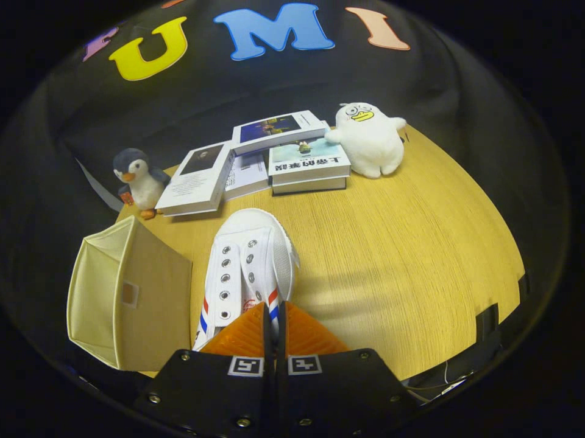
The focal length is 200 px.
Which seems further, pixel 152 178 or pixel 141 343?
pixel 152 178

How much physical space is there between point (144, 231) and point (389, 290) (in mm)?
399

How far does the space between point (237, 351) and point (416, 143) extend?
2.305 feet

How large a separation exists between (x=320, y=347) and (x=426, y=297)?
0.904 ft

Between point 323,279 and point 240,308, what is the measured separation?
0.681ft

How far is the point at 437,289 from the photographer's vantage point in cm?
25.2

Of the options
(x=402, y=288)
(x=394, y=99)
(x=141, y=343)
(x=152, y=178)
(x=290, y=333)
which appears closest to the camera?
(x=290, y=333)

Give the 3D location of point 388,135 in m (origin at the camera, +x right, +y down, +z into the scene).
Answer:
(0.210, -0.206, 0.362)

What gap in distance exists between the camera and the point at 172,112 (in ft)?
1.821

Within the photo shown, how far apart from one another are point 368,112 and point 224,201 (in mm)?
424

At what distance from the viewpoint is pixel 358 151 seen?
398 millimetres

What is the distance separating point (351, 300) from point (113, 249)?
0.468 meters

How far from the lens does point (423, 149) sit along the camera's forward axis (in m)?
0.480

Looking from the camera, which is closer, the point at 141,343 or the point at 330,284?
the point at 141,343

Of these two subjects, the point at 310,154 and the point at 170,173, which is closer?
the point at 310,154

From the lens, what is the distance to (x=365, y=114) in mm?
369

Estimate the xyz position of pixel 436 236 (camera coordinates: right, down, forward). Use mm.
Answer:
(276, 35, 310)

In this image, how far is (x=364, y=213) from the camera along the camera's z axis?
378 mm

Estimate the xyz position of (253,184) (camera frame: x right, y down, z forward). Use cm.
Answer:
(-9.1, -9.5, 45.5)

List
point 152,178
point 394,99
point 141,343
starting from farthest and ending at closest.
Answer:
point 394,99 → point 152,178 → point 141,343

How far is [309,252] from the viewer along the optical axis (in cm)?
34.8

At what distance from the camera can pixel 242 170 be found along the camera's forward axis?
0.499 meters

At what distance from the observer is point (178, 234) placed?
1.429 ft
